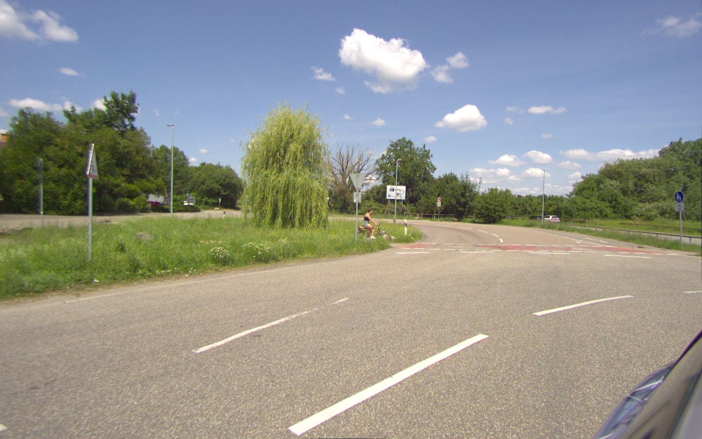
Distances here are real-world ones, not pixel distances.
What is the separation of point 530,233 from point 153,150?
45902mm

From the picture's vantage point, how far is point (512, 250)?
15434 millimetres

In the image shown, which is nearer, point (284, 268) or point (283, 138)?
point (284, 268)

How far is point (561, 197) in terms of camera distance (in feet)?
229

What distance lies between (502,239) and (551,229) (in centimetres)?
1073

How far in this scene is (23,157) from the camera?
30700mm

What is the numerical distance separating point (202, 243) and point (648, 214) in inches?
3251

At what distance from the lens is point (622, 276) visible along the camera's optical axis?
9.07 m

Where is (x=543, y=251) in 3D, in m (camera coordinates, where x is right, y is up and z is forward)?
(8.35, -1.46, 15.32)

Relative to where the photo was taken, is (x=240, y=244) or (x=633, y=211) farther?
(x=633, y=211)

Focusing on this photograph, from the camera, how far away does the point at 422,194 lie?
69377mm

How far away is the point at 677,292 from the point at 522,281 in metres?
2.77

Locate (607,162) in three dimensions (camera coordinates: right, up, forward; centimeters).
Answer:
(5527, 1078, 7693)

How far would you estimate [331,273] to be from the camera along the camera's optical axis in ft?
29.7

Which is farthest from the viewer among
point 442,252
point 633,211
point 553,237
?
point 633,211

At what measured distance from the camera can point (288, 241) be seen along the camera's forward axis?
12318 millimetres

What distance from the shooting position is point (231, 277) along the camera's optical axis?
8248 millimetres

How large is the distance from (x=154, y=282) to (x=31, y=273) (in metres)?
2.05

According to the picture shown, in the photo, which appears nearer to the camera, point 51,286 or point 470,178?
point 51,286

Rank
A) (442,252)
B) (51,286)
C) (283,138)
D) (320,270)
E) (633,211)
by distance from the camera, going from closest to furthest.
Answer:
(51,286), (320,270), (442,252), (283,138), (633,211)

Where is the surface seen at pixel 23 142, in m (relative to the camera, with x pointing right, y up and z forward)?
(-27.37, 5.96, 30.78)

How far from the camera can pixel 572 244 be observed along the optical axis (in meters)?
19.0

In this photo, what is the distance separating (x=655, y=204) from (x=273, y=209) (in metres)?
77.2
